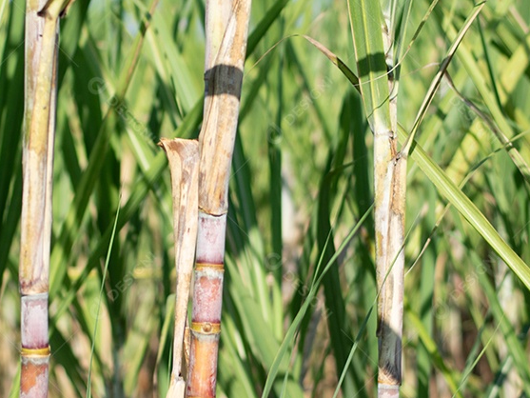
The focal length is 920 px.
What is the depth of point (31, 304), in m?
0.824
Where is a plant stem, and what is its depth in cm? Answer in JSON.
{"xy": [214, 200], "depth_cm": 79.6}
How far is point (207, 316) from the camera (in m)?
0.810
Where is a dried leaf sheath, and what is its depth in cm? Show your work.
Location: (184, 231)
Opposite edges: (180, 377), (184, 139)
Span in the image = sqrt((184 - 180)^2 + (377 - 139)^2) = 238 px
True span ≈ 21.2 cm
Distance = focal length * true span / span in the image = 920 * 21.2 / 238 = 81.9 cm
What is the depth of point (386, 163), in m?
0.845
